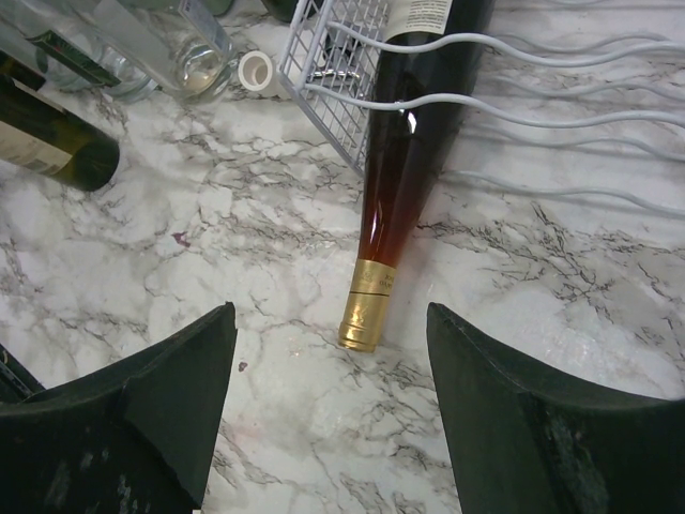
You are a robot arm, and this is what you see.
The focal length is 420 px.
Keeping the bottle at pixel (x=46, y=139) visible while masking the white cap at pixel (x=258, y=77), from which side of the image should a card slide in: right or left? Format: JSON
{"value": "right"}
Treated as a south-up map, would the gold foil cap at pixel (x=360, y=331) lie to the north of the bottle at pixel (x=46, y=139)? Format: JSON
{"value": "yes"}
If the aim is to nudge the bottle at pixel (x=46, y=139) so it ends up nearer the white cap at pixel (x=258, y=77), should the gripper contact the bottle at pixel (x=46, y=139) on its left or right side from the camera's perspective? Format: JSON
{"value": "left"}
